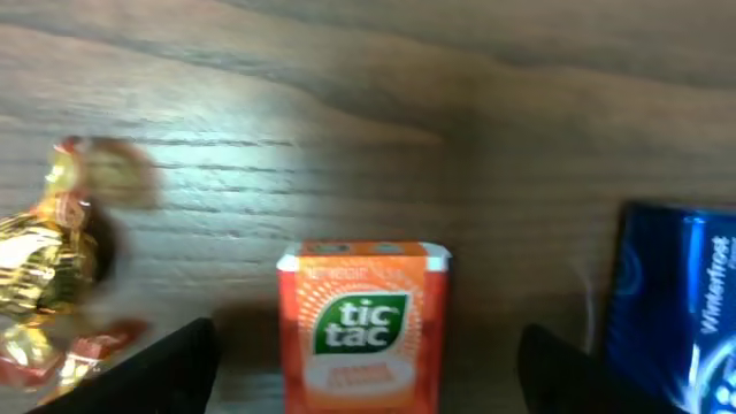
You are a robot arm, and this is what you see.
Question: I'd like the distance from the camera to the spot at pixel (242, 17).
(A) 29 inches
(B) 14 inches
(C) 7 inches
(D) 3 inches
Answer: (D)

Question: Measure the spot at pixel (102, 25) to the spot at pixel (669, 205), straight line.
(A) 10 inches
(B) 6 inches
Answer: (B)

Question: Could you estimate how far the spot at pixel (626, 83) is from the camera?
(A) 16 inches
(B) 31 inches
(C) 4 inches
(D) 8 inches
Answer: (C)

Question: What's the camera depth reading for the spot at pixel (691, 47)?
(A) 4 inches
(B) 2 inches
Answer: (A)

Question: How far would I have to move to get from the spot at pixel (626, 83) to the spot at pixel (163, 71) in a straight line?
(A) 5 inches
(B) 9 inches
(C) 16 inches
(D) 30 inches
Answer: (A)

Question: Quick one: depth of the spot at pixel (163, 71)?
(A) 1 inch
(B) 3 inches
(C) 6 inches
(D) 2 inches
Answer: (B)

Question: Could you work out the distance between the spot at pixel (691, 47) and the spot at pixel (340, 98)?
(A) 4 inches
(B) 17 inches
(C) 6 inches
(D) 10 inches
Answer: (A)

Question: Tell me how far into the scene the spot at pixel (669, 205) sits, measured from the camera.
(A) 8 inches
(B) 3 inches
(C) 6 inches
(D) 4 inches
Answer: (D)

